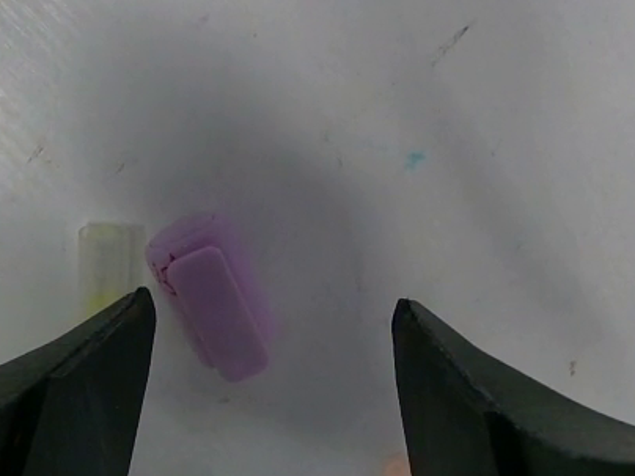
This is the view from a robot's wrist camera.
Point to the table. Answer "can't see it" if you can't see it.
(552, 91)
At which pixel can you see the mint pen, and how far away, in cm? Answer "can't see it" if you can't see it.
can't see it
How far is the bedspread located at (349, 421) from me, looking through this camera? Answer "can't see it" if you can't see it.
can't see it
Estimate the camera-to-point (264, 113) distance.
Relative to the camera, point (264, 113) sits at a depth of 16.2 centimeters.
